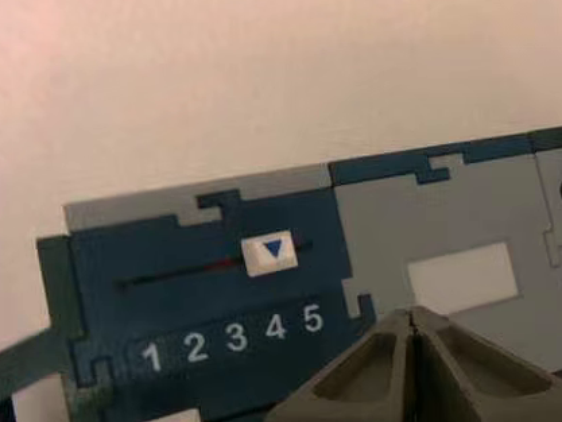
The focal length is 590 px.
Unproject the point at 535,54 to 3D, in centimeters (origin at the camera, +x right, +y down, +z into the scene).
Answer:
(17.0, -10.5, 37.3)

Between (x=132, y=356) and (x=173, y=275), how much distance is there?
0.032m

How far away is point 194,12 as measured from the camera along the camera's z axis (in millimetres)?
335

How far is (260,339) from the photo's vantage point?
0.224 meters

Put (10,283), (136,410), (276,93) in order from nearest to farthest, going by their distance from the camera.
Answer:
(136,410)
(10,283)
(276,93)

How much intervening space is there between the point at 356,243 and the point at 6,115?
0.615 ft

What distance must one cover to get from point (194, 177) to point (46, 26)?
0.346 ft

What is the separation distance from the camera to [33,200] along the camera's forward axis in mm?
303

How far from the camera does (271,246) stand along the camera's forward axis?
0.218 metres

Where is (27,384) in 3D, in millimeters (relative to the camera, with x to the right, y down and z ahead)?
(-84, 59, 209)

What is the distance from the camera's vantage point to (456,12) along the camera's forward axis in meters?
0.367

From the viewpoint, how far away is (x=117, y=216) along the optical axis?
0.732 ft

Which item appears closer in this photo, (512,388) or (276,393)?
(512,388)

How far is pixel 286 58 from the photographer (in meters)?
0.340

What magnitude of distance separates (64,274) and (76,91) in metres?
0.132

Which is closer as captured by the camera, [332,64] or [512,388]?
[512,388]

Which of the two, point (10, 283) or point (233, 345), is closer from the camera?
point (233, 345)

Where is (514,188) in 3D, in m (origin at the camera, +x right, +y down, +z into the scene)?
(0.106, -0.011, 0.255)

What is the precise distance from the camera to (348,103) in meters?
0.342

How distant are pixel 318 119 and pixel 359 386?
258mm

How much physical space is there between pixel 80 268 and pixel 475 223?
0.521 ft

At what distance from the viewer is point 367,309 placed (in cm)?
23.4

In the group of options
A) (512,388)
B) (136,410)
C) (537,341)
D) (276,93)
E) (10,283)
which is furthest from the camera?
(276,93)
